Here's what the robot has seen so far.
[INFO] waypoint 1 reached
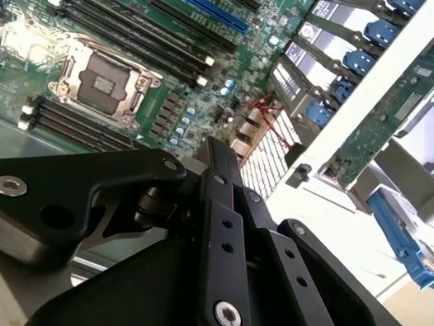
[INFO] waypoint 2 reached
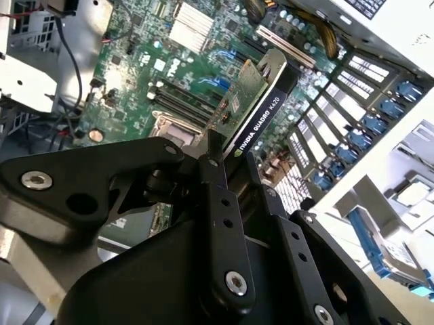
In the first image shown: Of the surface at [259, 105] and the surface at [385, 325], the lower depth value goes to the surface at [385, 325].
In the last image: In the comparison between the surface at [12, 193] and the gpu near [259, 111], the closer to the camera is the surface at [12, 193].
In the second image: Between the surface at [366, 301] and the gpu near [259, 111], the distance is 85 millimeters.
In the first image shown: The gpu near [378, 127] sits 322 millimeters from the camera.
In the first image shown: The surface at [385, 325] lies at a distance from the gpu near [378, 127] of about 274 millimeters.
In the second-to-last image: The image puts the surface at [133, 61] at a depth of 319 millimeters.
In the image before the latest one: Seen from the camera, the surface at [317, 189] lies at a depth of 434 millimeters.
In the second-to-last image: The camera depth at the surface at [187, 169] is 122 millimeters.
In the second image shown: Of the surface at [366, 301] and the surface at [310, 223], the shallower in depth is the surface at [366, 301].
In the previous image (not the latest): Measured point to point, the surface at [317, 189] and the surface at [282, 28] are 215 millimeters apart.
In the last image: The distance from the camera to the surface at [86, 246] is 67 millimeters.
